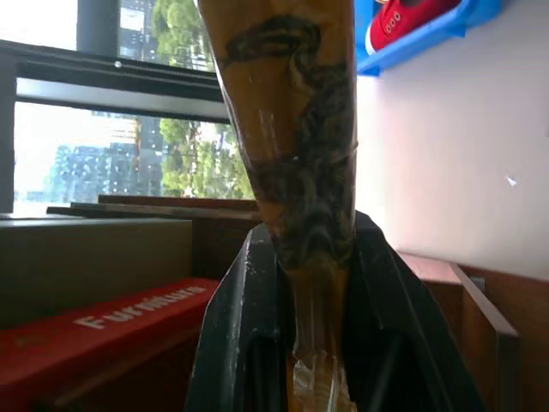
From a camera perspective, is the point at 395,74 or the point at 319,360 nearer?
the point at 319,360

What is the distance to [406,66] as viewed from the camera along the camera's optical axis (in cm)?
46.8

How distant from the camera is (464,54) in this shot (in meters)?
0.379

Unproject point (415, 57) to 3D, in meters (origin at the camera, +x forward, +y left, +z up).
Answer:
(0.451, -0.190, 0.201)

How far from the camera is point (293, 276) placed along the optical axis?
65 millimetres

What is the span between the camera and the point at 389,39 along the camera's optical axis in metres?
0.433

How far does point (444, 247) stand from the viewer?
40.7 centimetres

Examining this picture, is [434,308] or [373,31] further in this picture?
[373,31]

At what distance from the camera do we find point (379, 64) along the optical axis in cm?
48.7

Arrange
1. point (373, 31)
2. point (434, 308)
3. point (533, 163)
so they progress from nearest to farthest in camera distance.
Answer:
point (434, 308)
point (533, 163)
point (373, 31)

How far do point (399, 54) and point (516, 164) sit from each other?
0.687ft

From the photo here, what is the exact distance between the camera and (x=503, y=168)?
0.341 m

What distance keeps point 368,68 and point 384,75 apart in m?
0.034

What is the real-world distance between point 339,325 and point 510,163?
354 millimetres

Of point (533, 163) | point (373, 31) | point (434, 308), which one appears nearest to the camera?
point (434, 308)

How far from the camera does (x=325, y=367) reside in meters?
0.073

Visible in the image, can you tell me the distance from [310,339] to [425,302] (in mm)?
24

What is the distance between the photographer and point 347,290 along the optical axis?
0.219ft

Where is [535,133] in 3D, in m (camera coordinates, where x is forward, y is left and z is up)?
(0.314, -0.245, 0.070)

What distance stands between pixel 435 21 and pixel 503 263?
0.266 metres

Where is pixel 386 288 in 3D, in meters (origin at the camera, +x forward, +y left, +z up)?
(0.061, -0.020, -0.015)
